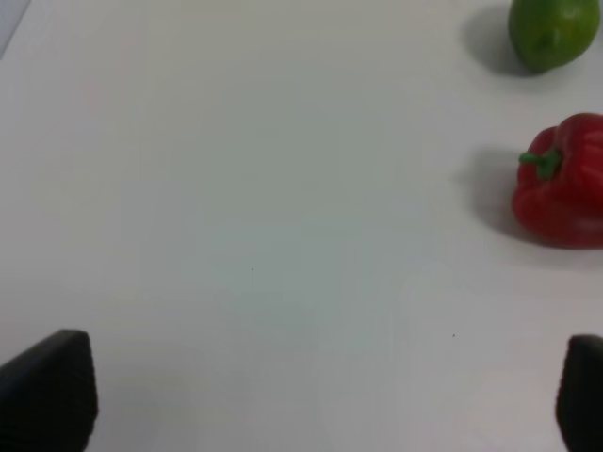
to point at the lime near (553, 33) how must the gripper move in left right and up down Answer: right: 177 millimetres, up: 43 millimetres
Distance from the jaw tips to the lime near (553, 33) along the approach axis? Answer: 338 millimetres
